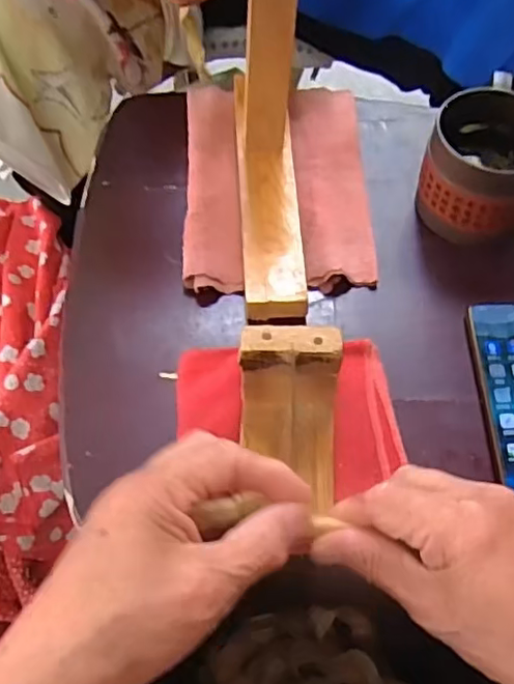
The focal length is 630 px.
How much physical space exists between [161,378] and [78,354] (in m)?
0.060

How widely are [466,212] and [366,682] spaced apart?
18.70 inches

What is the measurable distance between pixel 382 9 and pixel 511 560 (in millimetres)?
711

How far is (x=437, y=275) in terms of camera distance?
50.6 centimetres

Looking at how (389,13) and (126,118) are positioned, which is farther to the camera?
(389,13)

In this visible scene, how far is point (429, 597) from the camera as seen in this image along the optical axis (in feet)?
0.822

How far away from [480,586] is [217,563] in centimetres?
10.6

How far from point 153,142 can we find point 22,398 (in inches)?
12.12

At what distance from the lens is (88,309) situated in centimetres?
47.2

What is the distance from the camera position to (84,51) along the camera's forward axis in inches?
28.68

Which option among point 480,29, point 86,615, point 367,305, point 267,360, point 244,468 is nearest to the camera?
point 86,615

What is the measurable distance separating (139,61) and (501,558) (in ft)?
2.437

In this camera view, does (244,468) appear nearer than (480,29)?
Yes

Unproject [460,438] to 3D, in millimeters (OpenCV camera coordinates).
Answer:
(143, 68, 423)

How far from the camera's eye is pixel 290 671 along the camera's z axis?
2.027ft

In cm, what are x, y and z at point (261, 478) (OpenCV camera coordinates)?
(0.2, 6.1, 27.5)

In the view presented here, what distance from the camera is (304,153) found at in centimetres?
57.8

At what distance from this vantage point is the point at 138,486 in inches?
10.03

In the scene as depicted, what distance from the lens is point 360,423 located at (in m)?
0.426

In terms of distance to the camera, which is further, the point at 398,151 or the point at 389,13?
the point at 389,13

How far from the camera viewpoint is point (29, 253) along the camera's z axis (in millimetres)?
802

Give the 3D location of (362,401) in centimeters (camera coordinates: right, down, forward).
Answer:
(7.5, 4.3, 43.5)

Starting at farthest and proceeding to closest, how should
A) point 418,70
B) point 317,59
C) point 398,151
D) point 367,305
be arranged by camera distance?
1. point 317,59
2. point 418,70
3. point 398,151
4. point 367,305
